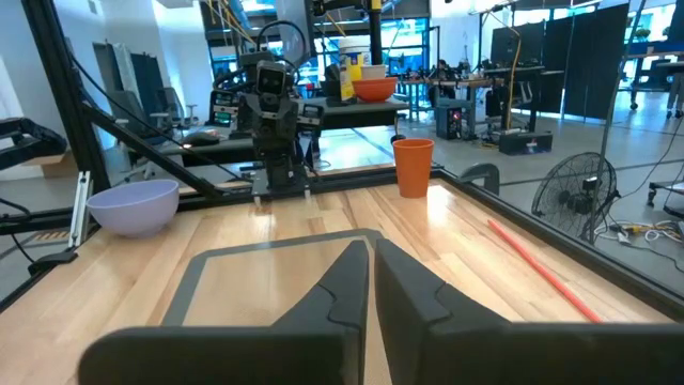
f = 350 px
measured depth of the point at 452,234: 0.5 m.
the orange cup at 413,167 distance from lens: 0.7 m.
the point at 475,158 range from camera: 4.3 m.
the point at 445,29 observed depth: 5.1 m.
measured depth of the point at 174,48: 4.8 m.
